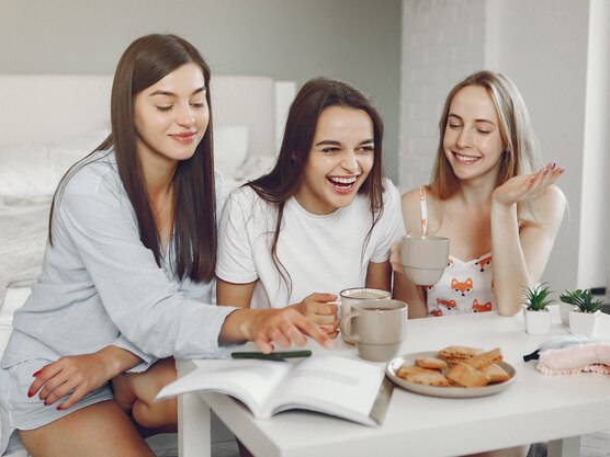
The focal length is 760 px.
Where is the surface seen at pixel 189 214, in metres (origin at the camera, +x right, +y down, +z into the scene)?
(-0.25, -0.03, 1.62)

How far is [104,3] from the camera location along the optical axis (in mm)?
3949

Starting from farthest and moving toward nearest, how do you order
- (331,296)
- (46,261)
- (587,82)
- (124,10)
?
(124,10) > (587,82) > (46,261) > (331,296)

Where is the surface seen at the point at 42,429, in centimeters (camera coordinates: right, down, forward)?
(-51, 39, 149)

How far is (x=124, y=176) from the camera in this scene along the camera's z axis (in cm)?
151

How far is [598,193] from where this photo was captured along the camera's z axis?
126 inches

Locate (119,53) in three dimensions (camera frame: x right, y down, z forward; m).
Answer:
(-0.98, -0.92, 4.00)

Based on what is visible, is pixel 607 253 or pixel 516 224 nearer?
pixel 516 224

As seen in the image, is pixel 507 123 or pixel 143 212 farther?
pixel 507 123

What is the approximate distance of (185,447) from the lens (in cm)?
117

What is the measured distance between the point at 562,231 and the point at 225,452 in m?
1.91

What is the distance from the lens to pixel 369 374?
1.09 meters

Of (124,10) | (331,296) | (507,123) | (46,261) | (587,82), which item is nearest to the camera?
(331,296)

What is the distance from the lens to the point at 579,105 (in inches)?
124

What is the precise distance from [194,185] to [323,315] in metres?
0.49

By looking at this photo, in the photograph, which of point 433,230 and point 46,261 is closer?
point 46,261

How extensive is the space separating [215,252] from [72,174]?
35 centimetres

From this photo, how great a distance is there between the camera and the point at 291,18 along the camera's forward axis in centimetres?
429

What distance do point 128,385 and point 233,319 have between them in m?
0.43

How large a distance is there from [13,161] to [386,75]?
222 cm

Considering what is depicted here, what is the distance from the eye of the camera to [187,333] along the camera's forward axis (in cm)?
127

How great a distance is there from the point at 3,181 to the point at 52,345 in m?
1.96

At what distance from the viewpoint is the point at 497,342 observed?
136 centimetres
